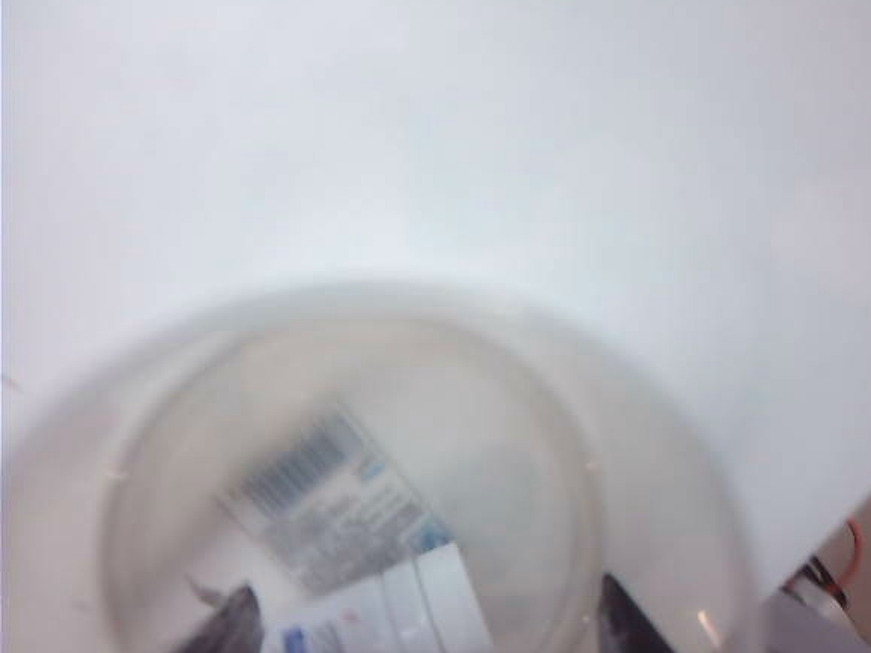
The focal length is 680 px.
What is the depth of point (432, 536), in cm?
19.8
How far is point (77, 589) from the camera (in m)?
0.179
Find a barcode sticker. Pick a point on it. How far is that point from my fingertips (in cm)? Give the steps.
Where the fingertips would meet: pixel (427, 606), depth ≈ 9.5 cm
Barcode sticker: pixel (328, 504), depth ≈ 18.9 cm
Ahead = object depth - fingertip depth = 18.9 - 9.5 = 9.4 cm
Right of the fingertips ≈ -3.7 cm
Down from the fingertips ≈ 1.0 cm
Distance = √(ahead² + right² + down²) = √(9.4² + (-3.7)² + 1.0²) = 10.2 cm
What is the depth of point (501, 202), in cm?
18.6
